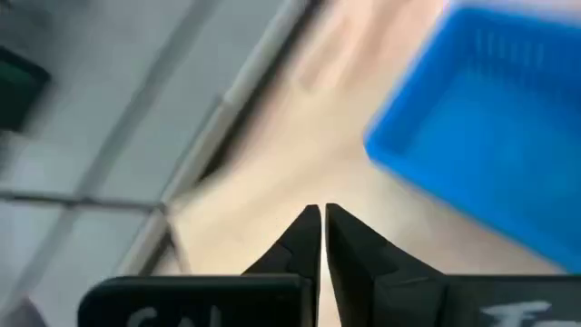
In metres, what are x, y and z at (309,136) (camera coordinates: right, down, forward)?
(0.015, -0.028, 0.274)

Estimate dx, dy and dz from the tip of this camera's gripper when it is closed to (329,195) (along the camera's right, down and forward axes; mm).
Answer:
(20, 6, 139)

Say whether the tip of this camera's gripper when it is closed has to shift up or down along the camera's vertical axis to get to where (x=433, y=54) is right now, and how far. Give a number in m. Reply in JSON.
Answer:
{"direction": "up", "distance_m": 0.092}

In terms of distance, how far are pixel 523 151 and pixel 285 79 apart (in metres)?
0.240

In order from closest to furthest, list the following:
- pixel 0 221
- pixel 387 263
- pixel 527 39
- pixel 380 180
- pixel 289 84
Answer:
pixel 387 263
pixel 527 39
pixel 380 180
pixel 289 84
pixel 0 221

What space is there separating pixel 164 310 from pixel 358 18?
0.363 metres

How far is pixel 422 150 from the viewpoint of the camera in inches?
8.78

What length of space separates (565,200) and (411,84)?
0.121 metres

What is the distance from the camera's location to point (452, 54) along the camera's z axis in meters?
0.204

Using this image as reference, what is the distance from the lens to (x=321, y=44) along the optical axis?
34.2 centimetres

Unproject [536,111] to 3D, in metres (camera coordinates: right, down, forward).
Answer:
(0.168, -0.038, 0.202)

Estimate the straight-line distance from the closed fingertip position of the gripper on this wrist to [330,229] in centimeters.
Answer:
2.0

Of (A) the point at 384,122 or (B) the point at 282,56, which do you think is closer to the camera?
(A) the point at 384,122

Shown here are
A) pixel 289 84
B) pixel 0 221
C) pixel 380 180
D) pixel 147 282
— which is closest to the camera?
pixel 147 282

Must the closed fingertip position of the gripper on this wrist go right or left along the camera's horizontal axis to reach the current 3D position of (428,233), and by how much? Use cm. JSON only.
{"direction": "right", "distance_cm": 9.0}

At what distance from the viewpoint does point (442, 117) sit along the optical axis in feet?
0.734

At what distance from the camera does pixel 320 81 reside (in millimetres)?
328

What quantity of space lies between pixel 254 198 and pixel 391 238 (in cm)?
12.4

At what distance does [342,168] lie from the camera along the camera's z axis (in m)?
0.252

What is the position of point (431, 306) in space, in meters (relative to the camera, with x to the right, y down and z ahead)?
(0.018, 0.018, 0.038)

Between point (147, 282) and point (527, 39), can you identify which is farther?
point (527, 39)

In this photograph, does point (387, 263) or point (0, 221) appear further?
point (0, 221)

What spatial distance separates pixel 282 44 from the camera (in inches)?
13.50

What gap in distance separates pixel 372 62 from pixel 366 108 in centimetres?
7.8

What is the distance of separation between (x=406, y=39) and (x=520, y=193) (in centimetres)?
19.0

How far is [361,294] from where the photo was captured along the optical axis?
65mm

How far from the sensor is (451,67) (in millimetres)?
212
